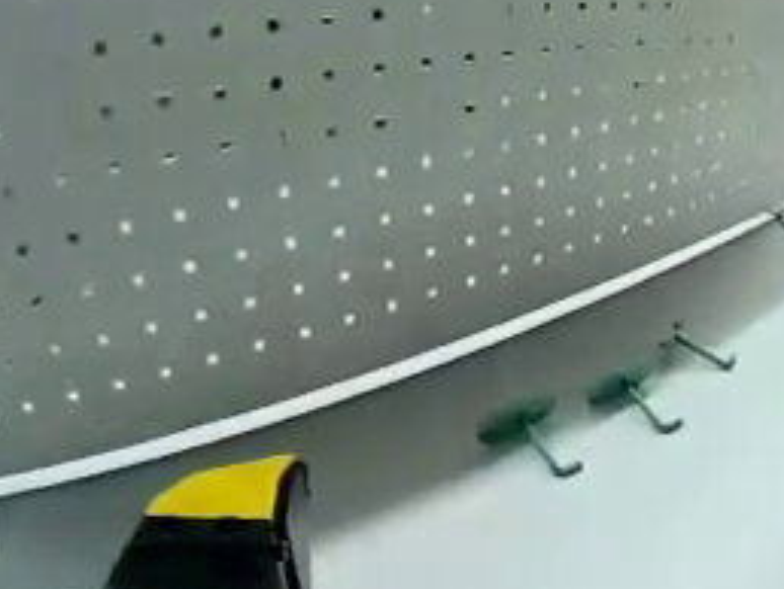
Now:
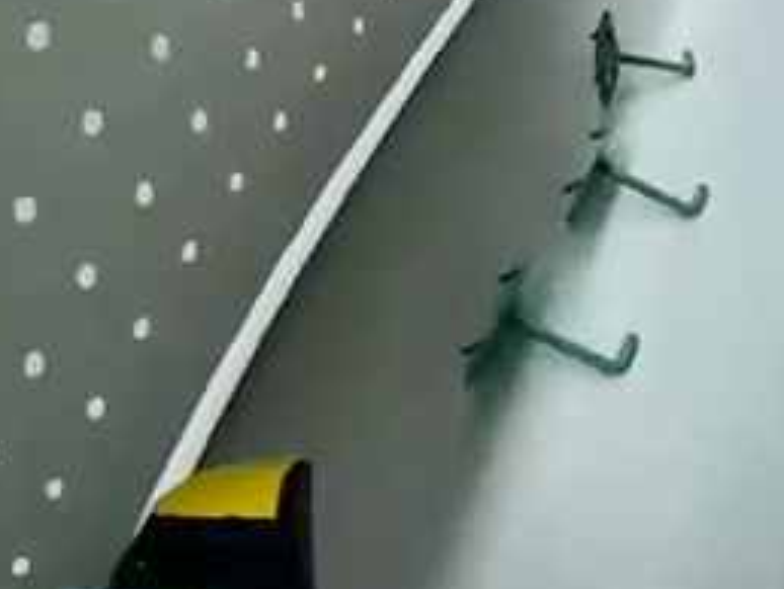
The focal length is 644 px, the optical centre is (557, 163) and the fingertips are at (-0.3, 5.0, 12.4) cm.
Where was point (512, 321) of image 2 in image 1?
[522, 428]
